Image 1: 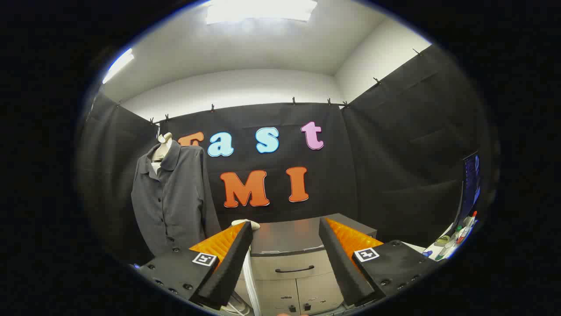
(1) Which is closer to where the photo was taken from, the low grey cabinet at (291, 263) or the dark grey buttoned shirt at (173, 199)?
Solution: low grey cabinet
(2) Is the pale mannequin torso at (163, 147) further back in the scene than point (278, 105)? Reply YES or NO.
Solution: NO
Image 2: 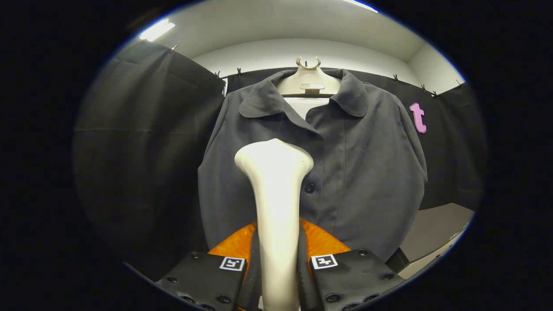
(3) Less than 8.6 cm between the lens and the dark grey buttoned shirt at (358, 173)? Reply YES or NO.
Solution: NO
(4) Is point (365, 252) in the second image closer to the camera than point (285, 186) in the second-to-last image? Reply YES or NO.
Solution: YES
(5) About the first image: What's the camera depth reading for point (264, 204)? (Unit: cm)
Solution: 112.9
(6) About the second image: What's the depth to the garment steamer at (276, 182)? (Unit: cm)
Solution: 12.5
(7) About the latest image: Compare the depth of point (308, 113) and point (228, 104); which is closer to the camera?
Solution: point (308, 113)
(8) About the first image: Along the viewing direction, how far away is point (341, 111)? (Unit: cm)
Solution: 147.8
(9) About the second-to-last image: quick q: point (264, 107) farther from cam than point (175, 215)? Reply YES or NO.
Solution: YES
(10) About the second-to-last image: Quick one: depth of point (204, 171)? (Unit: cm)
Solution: 52.4
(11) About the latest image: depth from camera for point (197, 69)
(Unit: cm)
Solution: 78.0
